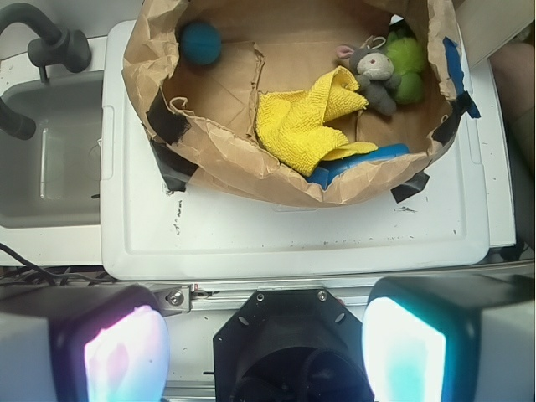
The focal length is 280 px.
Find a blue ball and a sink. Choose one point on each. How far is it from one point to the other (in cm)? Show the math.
Blue ball: at (199, 42), depth ≈ 26.1 cm
Sink: at (49, 159), depth ≈ 38.3 cm
Difference across the image ≈ 26.1 cm
Depth difference = 38.3 − 26.1 = 12.2 cm
Straight-line distance = √(difference across the image² + depth difference²) = √(26.1² + 12.2²) = 28.8 cm
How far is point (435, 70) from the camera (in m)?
0.178
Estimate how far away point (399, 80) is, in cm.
24.8
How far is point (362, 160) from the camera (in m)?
0.236
